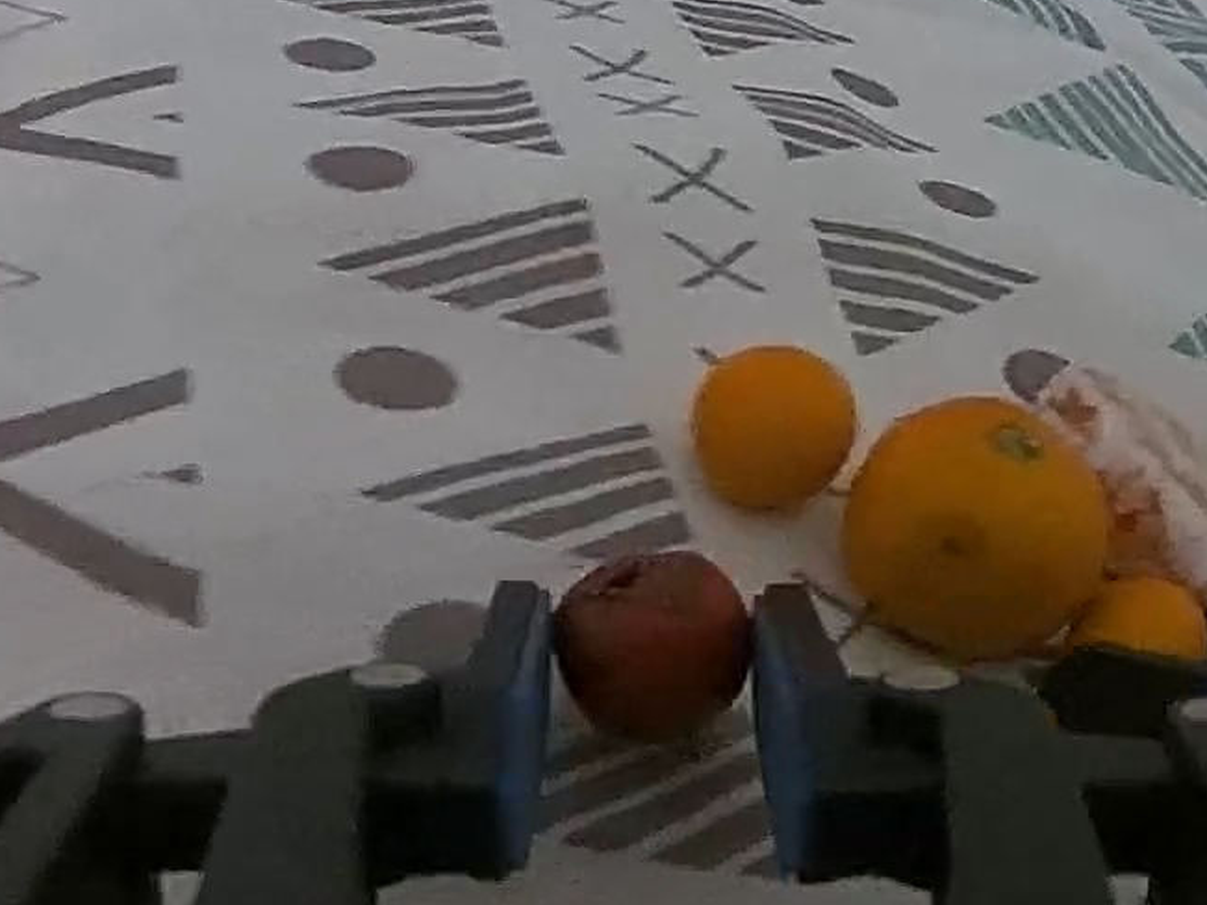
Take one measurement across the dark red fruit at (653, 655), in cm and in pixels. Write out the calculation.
Physical size ≈ 2.2 cm
Edge pixels: (653, 553), (653, 746)
Apparent size = 746 - 553 = 193 px
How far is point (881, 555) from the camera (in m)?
0.192
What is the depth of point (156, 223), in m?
0.218
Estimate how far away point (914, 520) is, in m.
0.189
